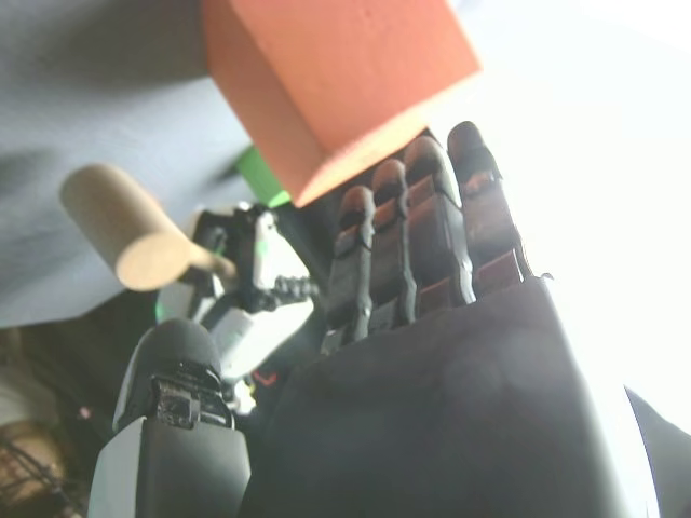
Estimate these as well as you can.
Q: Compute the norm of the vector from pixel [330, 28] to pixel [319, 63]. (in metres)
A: 0.019 metres
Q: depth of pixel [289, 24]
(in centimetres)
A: 15.4 centimetres
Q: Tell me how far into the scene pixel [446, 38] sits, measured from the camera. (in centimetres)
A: 18.1 centimetres
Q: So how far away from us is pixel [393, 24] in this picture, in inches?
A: 6.7 inches
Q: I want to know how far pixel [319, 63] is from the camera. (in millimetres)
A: 157 millimetres
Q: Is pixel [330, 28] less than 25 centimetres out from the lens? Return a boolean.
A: True
